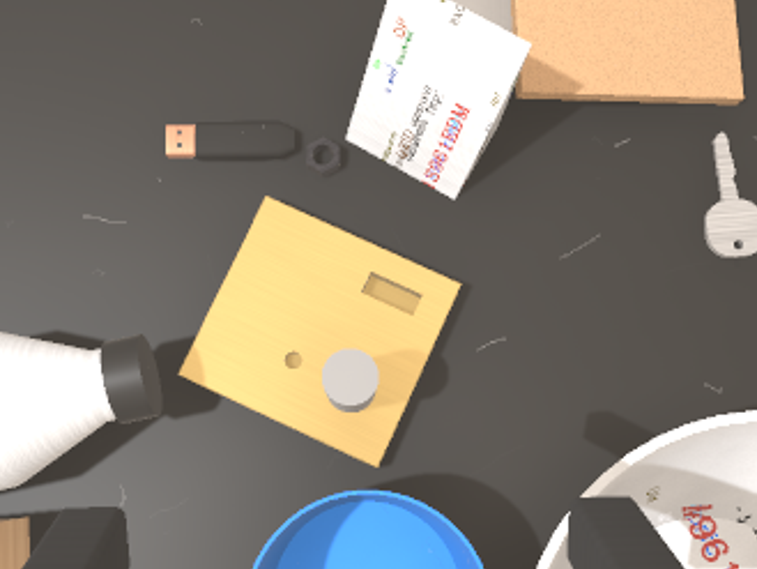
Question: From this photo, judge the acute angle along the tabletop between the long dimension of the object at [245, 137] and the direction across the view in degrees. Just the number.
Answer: 1

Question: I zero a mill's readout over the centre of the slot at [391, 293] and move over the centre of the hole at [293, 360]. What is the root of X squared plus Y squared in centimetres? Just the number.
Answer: 4.5

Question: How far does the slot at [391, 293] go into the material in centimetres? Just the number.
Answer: 0.8

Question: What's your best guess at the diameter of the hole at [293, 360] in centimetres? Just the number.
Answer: 0.7

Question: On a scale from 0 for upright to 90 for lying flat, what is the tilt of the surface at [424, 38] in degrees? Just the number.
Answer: 26

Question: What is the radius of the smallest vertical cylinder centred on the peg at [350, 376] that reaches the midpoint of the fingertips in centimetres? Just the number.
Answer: 3.7

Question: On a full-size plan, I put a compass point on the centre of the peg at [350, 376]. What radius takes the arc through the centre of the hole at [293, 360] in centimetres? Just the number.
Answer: 2.4

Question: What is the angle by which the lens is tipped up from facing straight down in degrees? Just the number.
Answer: 12

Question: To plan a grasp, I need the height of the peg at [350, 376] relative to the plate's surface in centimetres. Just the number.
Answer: 4.2

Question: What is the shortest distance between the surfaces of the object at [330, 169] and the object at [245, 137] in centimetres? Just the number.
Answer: 0.5

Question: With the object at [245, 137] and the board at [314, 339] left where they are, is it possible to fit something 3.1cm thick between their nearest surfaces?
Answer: Nope.

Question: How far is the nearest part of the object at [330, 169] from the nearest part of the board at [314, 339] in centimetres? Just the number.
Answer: 1.9

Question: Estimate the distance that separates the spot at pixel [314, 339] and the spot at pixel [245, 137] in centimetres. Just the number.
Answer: 8.7

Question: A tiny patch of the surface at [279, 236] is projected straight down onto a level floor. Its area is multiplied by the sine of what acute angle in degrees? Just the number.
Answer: 90

